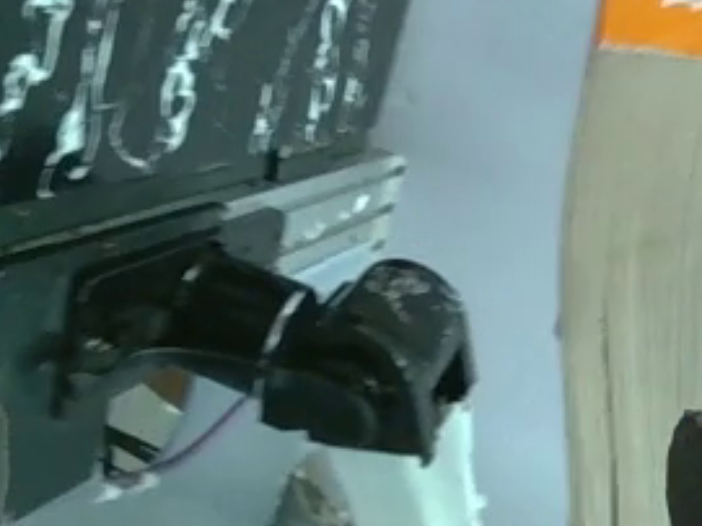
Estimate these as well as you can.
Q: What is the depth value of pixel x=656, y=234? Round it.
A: It's 20 cm away.
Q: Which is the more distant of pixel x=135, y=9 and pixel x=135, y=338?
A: Pixel x=135, y=338 is further away.
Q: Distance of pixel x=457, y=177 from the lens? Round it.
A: 79 cm or so.
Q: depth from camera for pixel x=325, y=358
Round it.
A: That's 49 cm.
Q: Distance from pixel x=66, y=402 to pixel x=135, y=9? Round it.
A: Best guess: 17 cm.
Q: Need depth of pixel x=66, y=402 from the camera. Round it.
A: 49 cm or so.
